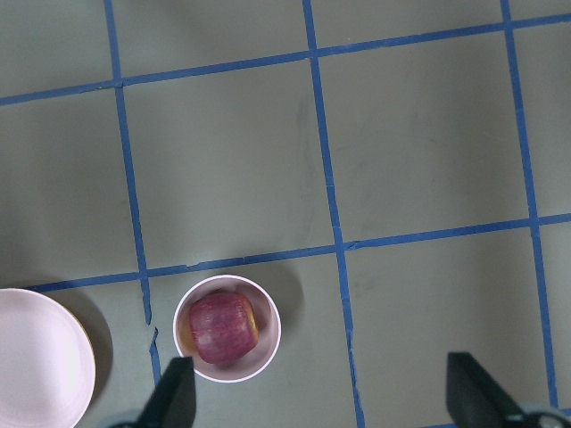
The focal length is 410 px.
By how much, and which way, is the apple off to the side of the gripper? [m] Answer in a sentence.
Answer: The off-center distance of the apple from the gripper centerline is 0.088 m to the left.
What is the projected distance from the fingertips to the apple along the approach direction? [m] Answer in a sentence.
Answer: Only counting the approach direction, the apple is forward of the fingertip plane by 0.306 m.
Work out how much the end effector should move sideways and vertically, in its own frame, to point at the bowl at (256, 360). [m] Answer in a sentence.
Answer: Aligning the claw with the bowl at (256, 360) in gripper coordinates takes 0.051 m to the left and 0.149 m down.
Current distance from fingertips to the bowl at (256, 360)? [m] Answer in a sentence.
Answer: The bowl at (256, 360) lies roughly 0.354 m from the fingertips.
